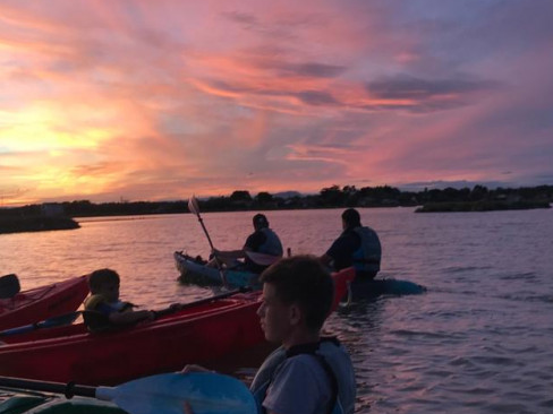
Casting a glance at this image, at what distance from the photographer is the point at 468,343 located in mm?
10444

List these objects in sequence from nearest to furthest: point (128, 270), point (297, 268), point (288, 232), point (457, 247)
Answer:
point (297, 268) → point (128, 270) → point (457, 247) → point (288, 232)

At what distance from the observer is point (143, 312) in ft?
24.7

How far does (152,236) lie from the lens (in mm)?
56762

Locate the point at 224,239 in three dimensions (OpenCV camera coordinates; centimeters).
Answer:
(-414, 258, 5211)

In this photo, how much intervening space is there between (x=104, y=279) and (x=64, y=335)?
5.30 ft

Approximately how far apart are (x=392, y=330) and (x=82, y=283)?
229 inches

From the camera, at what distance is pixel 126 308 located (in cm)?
737

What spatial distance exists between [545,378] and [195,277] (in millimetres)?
12112

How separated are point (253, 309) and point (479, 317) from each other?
556cm

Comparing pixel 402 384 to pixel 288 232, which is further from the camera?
pixel 288 232

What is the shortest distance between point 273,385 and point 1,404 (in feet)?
7.41

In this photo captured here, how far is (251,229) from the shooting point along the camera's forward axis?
7210 cm

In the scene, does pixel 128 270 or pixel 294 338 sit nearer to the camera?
pixel 294 338

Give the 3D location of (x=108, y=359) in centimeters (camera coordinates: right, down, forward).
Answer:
(-186, 169, 720)

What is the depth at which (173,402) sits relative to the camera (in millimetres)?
2999

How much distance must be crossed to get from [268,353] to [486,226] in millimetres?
51172

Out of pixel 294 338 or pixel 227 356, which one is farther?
pixel 227 356

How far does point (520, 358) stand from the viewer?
9.47 metres

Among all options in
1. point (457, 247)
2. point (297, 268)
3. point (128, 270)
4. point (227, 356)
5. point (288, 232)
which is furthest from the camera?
point (288, 232)

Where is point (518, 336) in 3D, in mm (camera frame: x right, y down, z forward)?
(3795, 2042, 10971)

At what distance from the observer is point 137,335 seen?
7.44 metres

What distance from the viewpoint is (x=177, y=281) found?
2092 centimetres
